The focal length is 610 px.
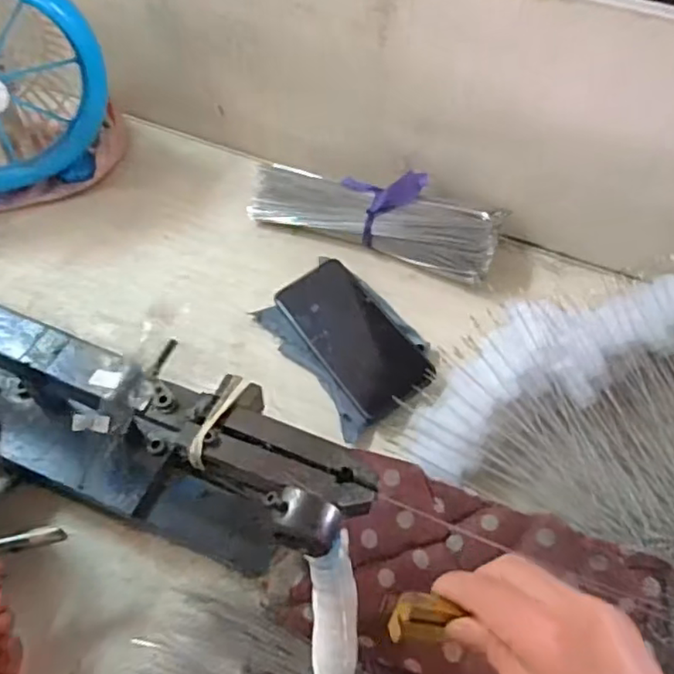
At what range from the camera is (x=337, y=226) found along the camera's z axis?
0.631 meters

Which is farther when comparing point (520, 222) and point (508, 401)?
point (520, 222)

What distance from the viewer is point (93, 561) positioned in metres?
0.483

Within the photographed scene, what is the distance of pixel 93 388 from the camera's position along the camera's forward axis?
376 mm

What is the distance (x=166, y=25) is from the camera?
0.615 meters

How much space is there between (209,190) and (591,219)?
0.418 metres

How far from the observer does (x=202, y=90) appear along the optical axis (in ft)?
2.184

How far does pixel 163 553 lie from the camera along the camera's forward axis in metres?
0.485

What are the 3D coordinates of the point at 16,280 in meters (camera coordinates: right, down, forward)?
(-0.321, -0.060, 0.618)

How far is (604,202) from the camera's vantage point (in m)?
0.599

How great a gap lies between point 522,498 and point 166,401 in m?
0.294

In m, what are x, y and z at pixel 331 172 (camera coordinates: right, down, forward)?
(-0.006, -0.191, 0.685)

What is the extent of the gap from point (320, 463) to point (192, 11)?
0.486m

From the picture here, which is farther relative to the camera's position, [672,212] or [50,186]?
[50,186]

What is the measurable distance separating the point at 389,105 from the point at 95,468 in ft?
1.402

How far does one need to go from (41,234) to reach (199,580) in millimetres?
402

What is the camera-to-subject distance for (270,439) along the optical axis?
36.2cm

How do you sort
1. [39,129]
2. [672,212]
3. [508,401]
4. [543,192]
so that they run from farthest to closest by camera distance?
1. [39,129]
2. [543,192]
3. [672,212]
4. [508,401]

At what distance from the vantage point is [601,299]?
54.5 cm

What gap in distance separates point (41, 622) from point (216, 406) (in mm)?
228

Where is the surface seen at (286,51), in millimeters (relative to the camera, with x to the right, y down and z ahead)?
(-51, -289, 588)

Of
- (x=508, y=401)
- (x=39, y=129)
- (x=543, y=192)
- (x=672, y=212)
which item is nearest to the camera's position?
(x=508, y=401)
